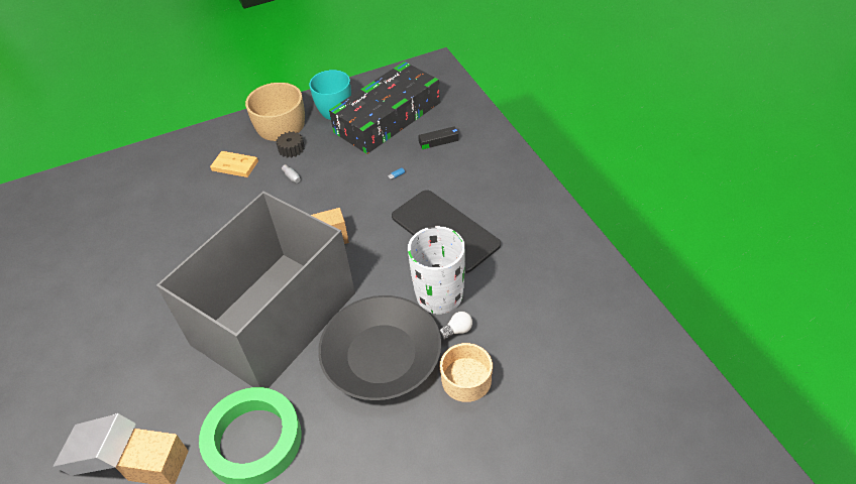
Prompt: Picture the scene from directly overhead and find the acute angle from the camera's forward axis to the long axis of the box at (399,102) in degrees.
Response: roughly 48°

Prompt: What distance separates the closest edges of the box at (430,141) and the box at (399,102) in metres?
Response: roughly 0.042 m

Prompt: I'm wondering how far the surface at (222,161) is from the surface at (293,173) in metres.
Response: roughly 0.124 m

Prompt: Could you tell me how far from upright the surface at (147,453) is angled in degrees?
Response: roughly 90°

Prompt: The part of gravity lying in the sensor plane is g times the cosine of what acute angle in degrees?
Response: roughly 49°

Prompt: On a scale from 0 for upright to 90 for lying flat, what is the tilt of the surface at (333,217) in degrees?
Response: roughly 90°

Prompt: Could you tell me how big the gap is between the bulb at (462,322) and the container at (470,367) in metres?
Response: roughly 0.026 m

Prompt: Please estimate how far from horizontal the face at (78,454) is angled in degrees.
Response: roughly 32°

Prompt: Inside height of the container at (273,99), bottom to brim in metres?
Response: roughly 0.048 m

